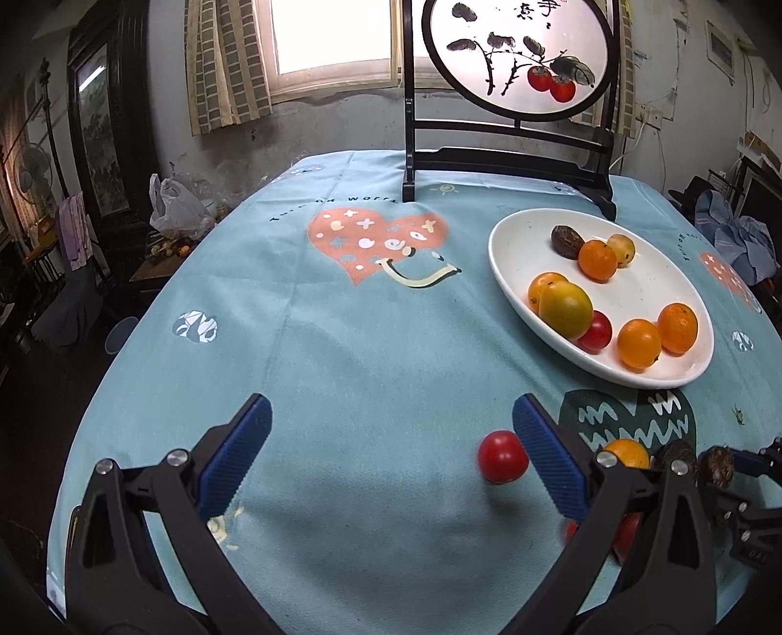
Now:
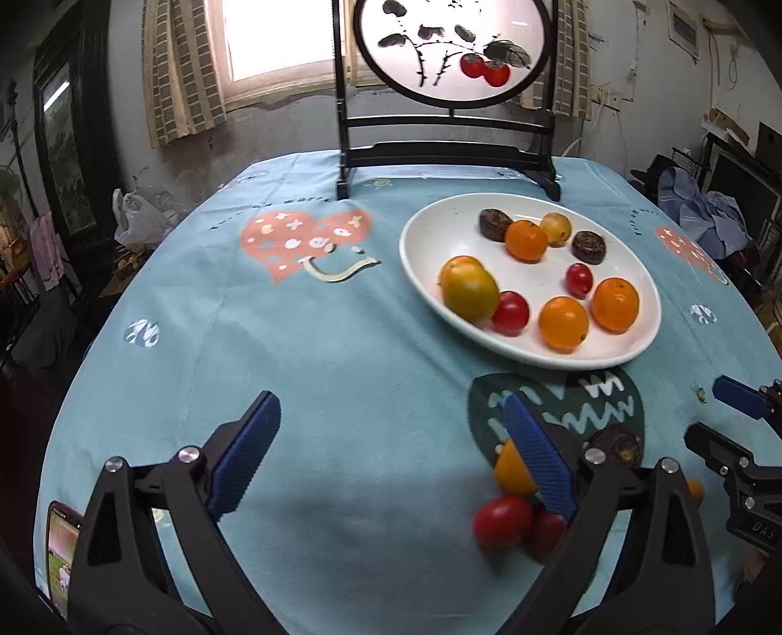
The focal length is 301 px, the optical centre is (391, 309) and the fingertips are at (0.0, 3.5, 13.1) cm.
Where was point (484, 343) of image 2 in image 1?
[577, 359]
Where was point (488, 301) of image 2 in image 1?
[586, 319]
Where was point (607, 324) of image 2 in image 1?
[669, 346]
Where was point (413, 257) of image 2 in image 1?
[502, 269]
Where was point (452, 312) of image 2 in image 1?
[550, 328]
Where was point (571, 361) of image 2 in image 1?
[645, 380]
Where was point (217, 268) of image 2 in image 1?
[284, 262]
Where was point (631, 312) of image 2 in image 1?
[691, 337]
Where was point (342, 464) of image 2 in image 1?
[443, 480]
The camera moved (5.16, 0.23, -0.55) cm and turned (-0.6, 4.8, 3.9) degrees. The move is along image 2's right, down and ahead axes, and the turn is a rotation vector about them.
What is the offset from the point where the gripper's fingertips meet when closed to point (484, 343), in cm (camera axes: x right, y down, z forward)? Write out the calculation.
Match in image 1: (577, 359)
Lens distortion: too large to triangulate
Depth ~ 17.9 cm
Right of the camera ~ 5.7 cm
Down from the camera ~ 2.1 cm
Offset = (right, down, depth) - fingertips = (5.7, 2.1, 17.9) - (0.0, 3.5, 13.1) = (5.7, -1.4, 4.8) cm
Between the fingers? no
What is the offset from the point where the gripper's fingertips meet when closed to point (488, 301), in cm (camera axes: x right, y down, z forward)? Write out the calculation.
Match in image 1: (586, 319)
Lens distortion: too large to triangulate
Depth ~ 18.7 cm
Right of the camera ~ 6.3 cm
Down from the camera ~ -0.6 cm
Offset = (right, down, depth) - fingertips = (6.3, -0.6, 18.7) - (0.0, 3.5, 13.1) = (6.3, -4.1, 5.6) cm
Between the fingers? no
